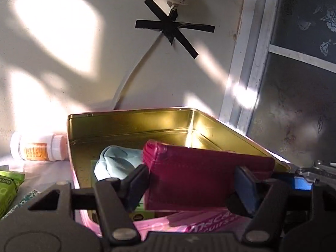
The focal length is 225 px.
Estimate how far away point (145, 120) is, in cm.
49.7
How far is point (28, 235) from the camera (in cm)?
5.0
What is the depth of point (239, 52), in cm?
64.9
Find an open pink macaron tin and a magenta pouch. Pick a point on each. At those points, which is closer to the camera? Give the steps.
Open pink macaron tin: at (136, 121), depth ≈ 48.7 cm
Magenta pouch: at (205, 180), depth ≈ 14.0 cm
Compare the depths: 14.0 < 48.7
Answer: magenta pouch
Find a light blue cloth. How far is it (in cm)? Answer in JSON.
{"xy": [115, 161], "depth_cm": 26.8}
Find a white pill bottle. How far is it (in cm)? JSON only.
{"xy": [37, 148], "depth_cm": 32.2}
